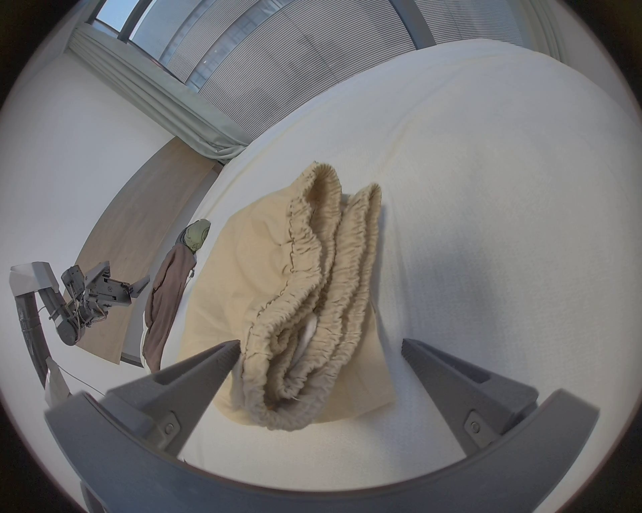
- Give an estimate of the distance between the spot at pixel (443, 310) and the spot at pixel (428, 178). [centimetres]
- 10.6 cm
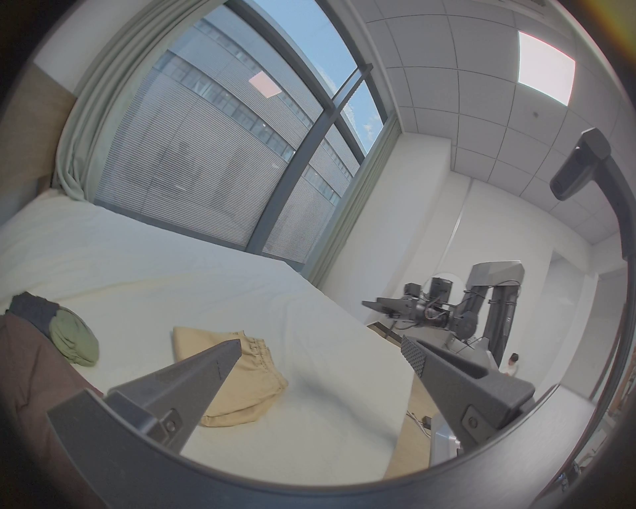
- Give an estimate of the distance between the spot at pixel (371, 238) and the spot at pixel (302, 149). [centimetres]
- 133.6 cm
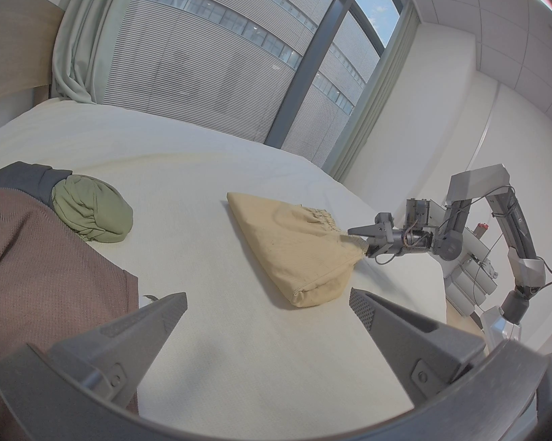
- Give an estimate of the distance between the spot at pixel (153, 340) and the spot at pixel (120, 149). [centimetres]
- 47.3 cm
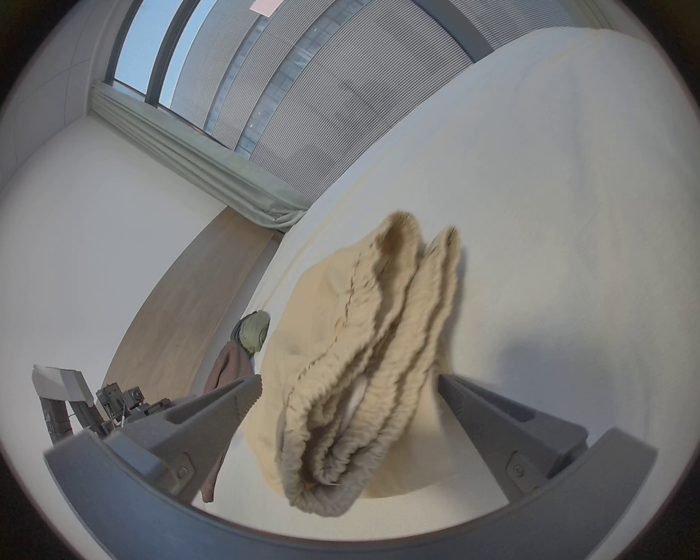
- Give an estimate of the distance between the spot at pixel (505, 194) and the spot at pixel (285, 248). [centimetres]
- 91.4 cm
